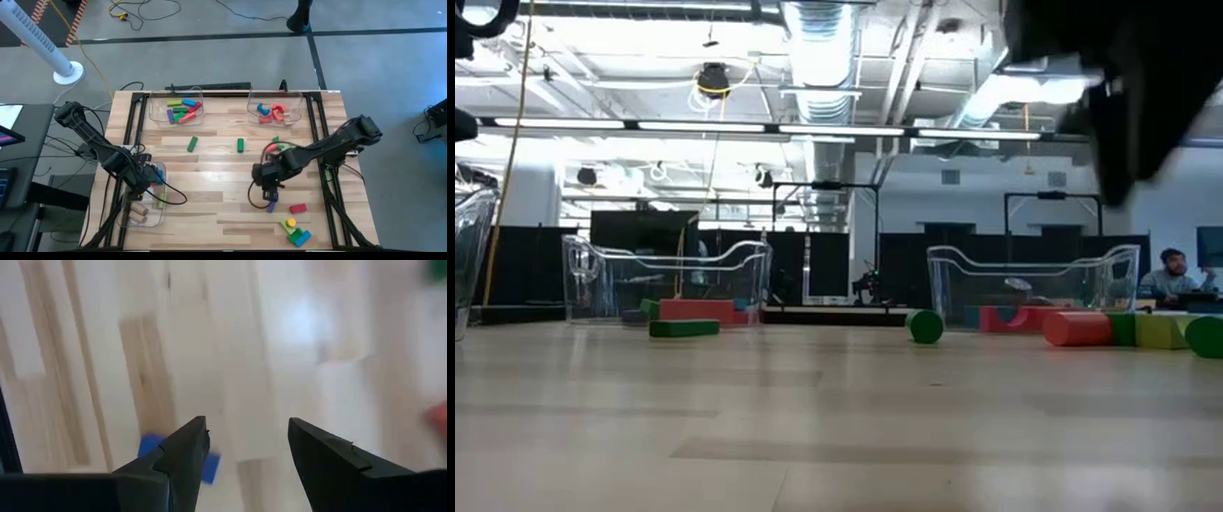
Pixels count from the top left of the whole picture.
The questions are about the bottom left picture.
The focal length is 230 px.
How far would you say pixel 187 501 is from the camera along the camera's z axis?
0.259 ft

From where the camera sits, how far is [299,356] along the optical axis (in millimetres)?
201

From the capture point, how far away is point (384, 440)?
0.658ft

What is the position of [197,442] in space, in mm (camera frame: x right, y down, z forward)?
(-12, 21, 88)

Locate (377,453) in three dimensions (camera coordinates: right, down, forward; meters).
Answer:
(0.136, 0.060, 0.202)

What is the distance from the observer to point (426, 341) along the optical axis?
0.19 m

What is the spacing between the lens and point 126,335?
21.5 centimetres

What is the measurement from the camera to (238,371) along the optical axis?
0.681ft

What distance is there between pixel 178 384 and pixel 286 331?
11.1 centimetres

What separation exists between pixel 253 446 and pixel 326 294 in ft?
0.49

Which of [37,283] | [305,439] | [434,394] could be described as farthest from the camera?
[37,283]

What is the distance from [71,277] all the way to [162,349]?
0.11m

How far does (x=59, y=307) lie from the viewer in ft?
0.72

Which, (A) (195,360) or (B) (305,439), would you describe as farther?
(A) (195,360)

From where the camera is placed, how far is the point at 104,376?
22.1 centimetres

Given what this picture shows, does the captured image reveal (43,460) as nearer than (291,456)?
No

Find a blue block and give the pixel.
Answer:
(151, 449)

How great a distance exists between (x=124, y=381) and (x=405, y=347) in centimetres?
25.4
